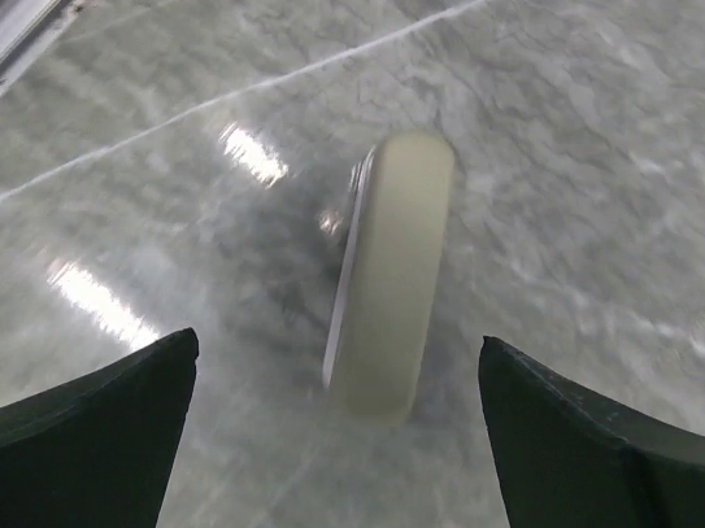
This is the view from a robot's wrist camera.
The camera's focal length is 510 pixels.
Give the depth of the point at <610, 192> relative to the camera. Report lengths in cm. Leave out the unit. 22.6
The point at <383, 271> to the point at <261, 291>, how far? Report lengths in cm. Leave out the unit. 6.3
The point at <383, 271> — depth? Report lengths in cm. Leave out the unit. 17.1
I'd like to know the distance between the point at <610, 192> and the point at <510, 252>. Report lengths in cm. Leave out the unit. 5.3
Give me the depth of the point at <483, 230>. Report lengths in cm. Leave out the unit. 22.0
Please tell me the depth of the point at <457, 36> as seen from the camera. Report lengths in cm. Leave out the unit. 21.0
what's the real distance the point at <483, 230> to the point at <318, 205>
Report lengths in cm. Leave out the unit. 7.2
